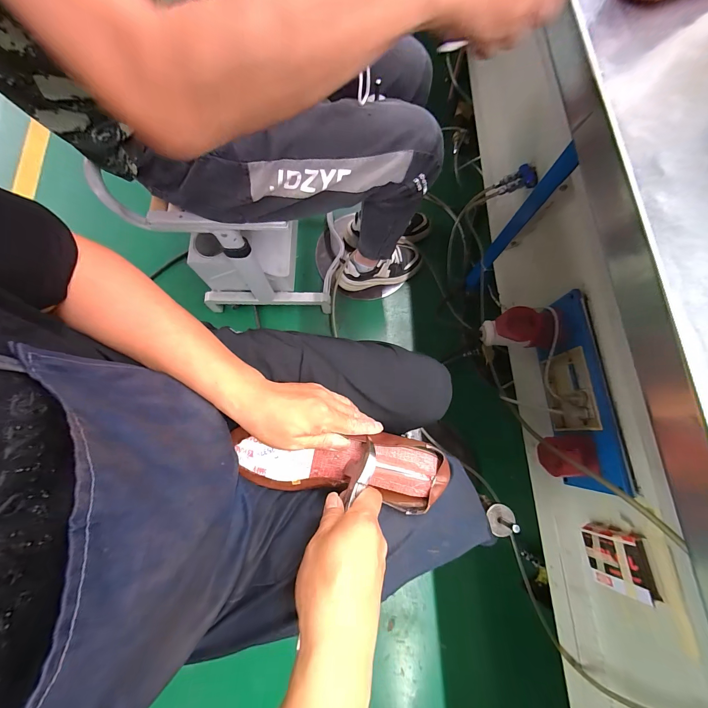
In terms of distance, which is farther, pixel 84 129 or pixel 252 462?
pixel 84 129

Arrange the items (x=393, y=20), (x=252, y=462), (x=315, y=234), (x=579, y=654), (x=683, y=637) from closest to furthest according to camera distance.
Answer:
(x=393, y=20)
(x=252, y=462)
(x=683, y=637)
(x=579, y=654)
(x=315, y=234)

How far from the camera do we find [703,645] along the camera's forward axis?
39.5cm

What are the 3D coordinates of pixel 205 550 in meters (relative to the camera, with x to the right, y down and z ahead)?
(-0.129, 0.170, 0.270)

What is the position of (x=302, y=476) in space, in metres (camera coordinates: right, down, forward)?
(-0.060, 0.143, 0.362)

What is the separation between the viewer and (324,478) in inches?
14.13

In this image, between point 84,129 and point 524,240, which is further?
point 524,240

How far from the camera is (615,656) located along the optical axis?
531mm

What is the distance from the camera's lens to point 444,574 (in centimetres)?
91.4

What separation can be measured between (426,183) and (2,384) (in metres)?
0.642

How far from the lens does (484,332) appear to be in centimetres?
62.7

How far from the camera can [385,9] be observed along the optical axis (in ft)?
0.812

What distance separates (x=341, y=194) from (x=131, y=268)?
0.385 metres

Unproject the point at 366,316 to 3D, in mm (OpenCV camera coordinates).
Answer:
(42, -128, 1044)

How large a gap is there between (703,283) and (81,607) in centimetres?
50.7

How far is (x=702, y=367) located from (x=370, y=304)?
84.3 cm

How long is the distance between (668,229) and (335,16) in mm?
351

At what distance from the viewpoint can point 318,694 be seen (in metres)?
0.193

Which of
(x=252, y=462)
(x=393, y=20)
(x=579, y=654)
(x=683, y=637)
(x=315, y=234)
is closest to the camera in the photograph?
(x=393, y=20)

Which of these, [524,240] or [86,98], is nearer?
[86,98]

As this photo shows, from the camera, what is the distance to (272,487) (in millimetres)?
368

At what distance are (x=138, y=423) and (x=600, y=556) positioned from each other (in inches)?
28.05

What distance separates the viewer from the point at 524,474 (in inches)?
33.66
